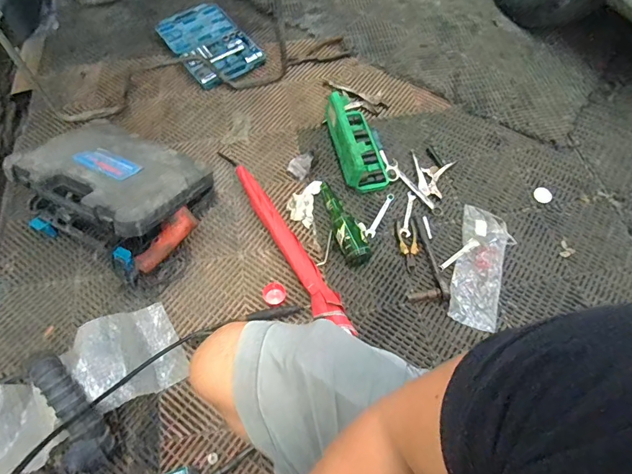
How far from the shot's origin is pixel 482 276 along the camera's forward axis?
3.362 feet

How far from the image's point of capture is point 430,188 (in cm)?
115.3

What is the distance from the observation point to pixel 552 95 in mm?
1329

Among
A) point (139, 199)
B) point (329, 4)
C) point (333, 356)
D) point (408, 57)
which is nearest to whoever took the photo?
point (333, 356)

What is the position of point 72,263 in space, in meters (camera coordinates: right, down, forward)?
(-0.616, 0.068, 1.045)

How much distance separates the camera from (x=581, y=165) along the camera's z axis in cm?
122.1

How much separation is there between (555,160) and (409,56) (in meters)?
0.568

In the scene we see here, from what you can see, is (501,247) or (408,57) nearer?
(501,247)

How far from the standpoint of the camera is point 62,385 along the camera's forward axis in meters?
0.751

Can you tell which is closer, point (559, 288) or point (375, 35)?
point (559, 288)

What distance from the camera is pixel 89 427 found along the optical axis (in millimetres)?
761

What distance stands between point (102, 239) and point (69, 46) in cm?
84.7

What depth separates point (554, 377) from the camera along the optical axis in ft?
3.462

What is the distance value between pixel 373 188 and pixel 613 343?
706mm

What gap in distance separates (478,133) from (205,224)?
0.849 m

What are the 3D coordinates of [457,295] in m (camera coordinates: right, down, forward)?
(0.344, 0.143, 1.005)

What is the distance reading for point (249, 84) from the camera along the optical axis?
136.3 centimetres

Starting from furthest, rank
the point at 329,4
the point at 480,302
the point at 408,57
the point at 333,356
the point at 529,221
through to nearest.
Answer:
the point at 329,4, the point at 408,57, the point at 529,221, the point at 480,302, the point at 333,356

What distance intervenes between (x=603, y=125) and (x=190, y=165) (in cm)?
125.2

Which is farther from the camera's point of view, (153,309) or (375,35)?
(375,35)

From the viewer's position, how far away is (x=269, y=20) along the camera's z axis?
1451 mm

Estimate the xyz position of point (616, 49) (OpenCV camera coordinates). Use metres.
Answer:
(0.949, -0.594, 1.304)

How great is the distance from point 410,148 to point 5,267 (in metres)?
1.142
